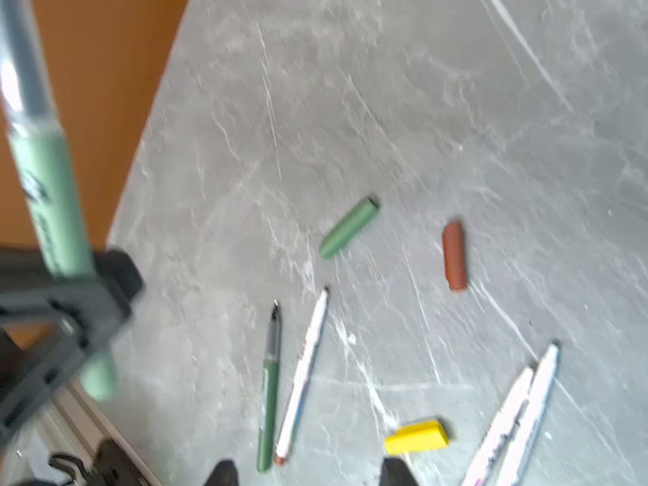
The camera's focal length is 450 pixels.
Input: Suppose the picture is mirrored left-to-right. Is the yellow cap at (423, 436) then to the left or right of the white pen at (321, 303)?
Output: left
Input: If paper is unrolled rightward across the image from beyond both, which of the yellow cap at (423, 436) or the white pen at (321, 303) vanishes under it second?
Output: the yellow cap
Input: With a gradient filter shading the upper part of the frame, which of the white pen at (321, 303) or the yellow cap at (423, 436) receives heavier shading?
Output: the white pen
